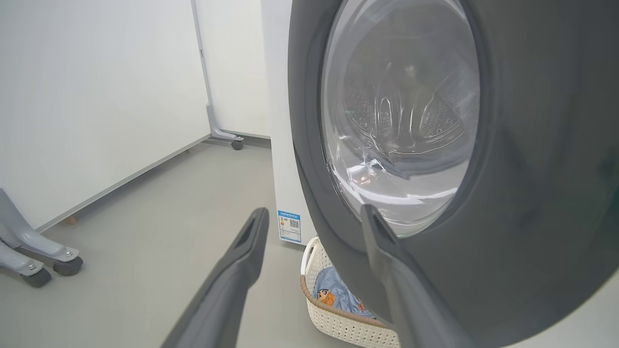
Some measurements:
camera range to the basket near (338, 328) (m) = 0.436
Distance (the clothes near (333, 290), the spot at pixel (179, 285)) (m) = 0.382
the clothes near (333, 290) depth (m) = 0.522
